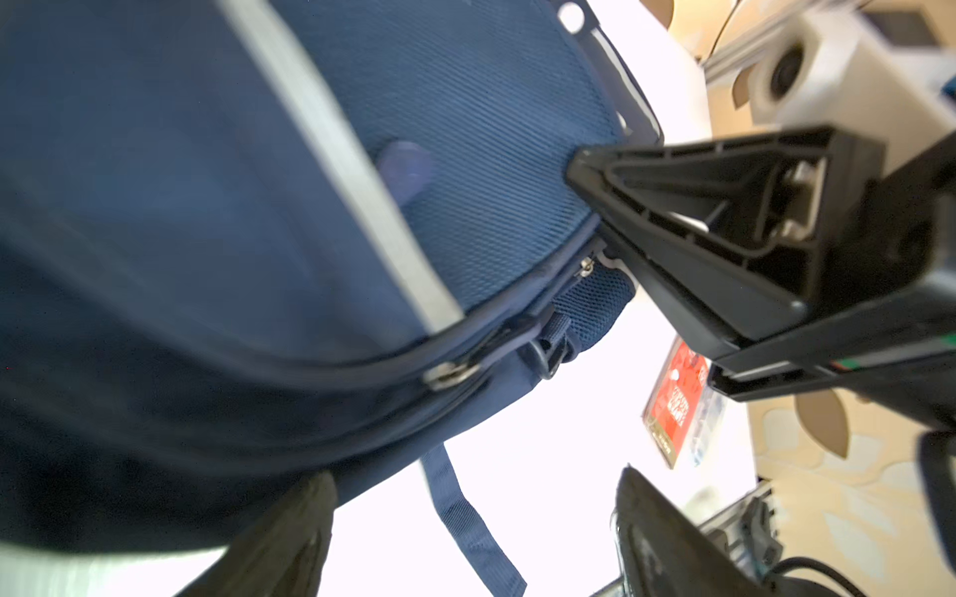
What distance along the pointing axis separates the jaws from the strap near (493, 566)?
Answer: ~2.7 inches
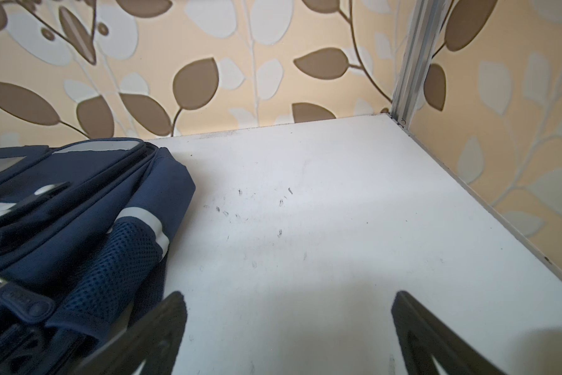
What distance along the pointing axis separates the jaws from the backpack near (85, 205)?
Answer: ~3.8 inches
